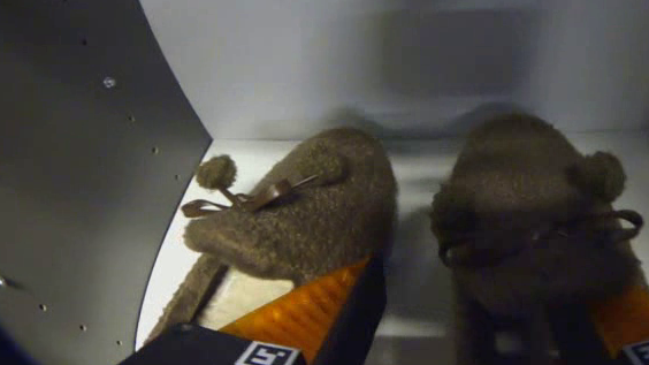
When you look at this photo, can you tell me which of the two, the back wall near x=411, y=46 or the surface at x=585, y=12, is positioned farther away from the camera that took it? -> the back wall near x=411, y=46
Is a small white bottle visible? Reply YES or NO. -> NO
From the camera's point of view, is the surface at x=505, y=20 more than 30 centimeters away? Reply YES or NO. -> NO
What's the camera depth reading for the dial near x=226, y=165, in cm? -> I can't answer that: there isn't a dial in the photo.
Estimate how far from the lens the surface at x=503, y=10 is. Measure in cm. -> 15 centimeters
